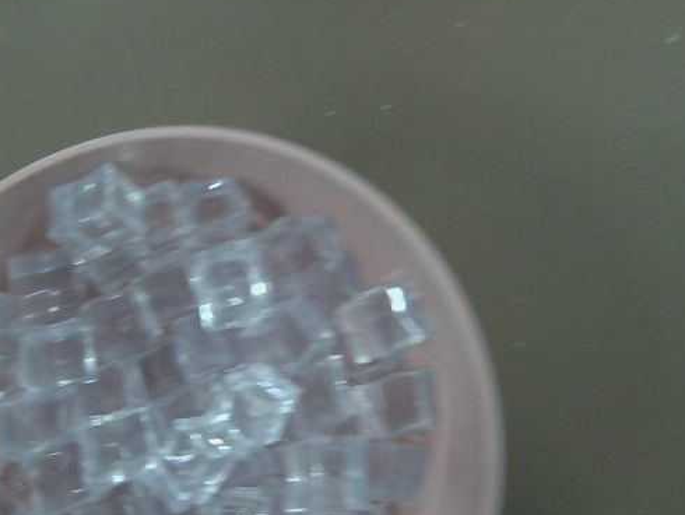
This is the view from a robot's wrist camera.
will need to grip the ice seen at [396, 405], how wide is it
2.5 centimetres
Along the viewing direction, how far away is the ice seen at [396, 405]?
21.6 centimetres
